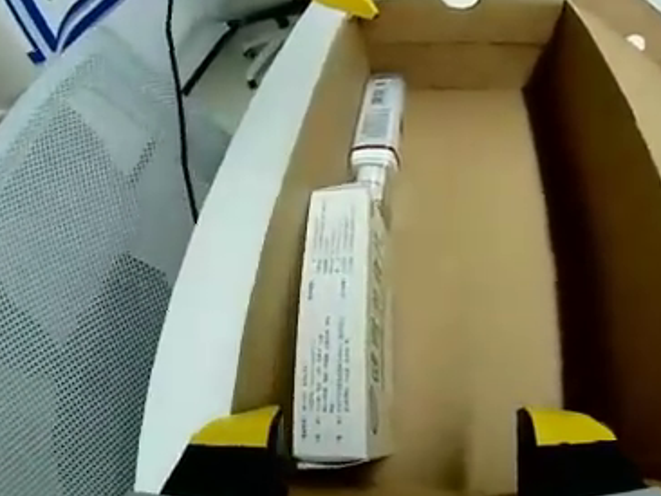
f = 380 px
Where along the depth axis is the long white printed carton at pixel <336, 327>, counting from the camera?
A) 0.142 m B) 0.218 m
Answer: A)
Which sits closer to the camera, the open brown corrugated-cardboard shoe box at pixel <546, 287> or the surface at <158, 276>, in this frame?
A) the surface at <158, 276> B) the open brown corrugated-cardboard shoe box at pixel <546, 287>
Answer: B)
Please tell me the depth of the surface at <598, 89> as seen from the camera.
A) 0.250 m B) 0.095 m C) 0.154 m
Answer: C)
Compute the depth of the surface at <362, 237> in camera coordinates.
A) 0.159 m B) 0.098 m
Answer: A)
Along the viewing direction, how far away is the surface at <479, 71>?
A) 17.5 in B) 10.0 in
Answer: B)
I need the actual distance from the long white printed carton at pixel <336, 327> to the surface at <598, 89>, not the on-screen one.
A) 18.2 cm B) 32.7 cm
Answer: A)
